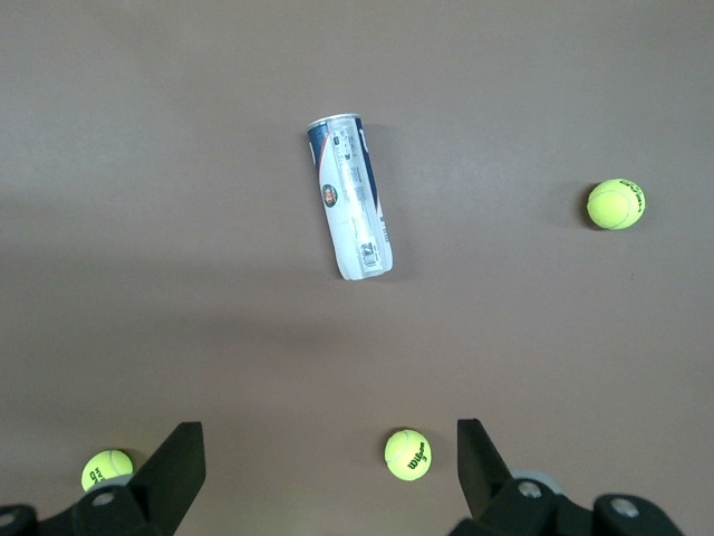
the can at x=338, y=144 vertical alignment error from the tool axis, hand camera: up: 171 millimetres
